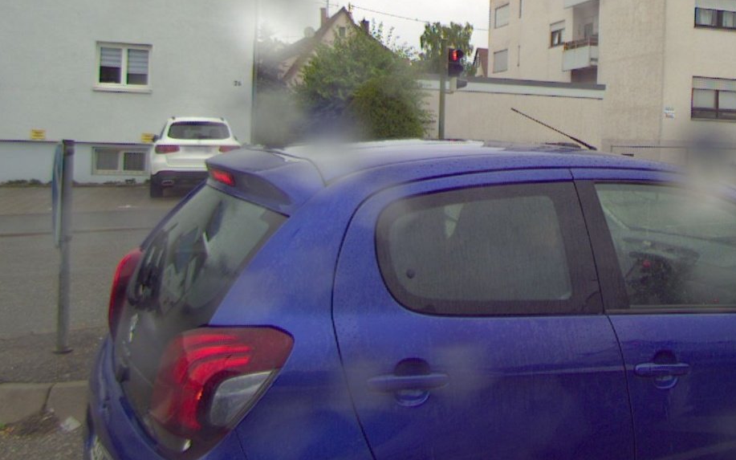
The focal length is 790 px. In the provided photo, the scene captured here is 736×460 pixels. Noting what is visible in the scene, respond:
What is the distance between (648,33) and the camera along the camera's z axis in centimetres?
2818

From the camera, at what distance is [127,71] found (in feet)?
75.7

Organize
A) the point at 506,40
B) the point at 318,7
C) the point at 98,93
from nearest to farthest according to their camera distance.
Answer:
the point at 98,93
the point at 506,40
the point at 318,7

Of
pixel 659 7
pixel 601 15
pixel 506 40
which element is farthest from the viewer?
pixel 506 40

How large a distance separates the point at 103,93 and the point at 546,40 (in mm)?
23225

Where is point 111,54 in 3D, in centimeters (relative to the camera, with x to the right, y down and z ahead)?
(-635, -426, 2046)

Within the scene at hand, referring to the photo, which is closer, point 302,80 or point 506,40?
point 302,80

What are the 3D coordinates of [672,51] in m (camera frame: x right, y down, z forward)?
(11.32, -6.31, 27.73)

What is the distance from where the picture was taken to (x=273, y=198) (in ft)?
6.85

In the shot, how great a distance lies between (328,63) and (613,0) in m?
17.4

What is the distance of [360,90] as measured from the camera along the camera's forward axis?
16.7 meters

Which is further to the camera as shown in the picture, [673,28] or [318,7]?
[318,7]

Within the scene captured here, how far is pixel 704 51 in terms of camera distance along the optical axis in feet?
91.8

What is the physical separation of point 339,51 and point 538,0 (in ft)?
75.0

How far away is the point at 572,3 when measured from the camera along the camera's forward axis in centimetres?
3459

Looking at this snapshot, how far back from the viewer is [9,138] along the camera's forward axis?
20141 mm

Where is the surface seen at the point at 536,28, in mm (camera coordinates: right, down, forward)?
(8433, -9660, 38067)

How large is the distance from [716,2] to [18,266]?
2439 cm

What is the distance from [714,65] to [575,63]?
7748 mm

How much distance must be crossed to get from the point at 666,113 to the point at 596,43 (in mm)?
5585

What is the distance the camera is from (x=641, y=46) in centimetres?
2864

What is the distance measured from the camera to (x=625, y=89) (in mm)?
29929

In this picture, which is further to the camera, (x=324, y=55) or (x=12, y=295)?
(x=12, y=295)
